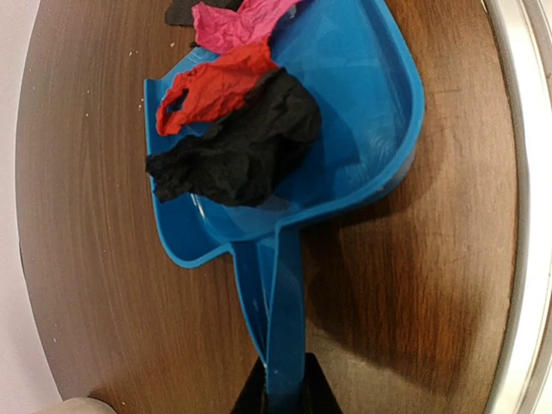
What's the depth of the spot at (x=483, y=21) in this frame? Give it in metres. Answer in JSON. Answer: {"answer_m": 0.069}
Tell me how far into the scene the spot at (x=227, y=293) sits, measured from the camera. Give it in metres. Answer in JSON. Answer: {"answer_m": 0.134}
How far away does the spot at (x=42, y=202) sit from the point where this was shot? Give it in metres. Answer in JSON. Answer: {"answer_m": 0.285}
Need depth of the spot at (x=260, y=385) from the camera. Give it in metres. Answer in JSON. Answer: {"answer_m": 0.070}
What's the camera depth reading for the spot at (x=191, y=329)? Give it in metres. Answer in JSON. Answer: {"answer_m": 0.151}
